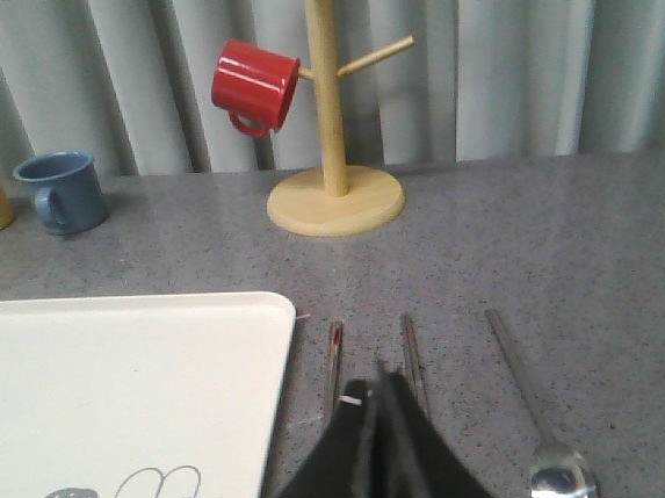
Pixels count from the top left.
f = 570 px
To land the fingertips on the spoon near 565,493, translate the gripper one hundred four millimetres right, one hundred fifty-seven millimetres down and one hundred fifty-five millimetres forward.
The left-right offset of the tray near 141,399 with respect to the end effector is one hundred fifty-nine millimetres left.
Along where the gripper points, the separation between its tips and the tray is two hundred thirty-six millimetres.
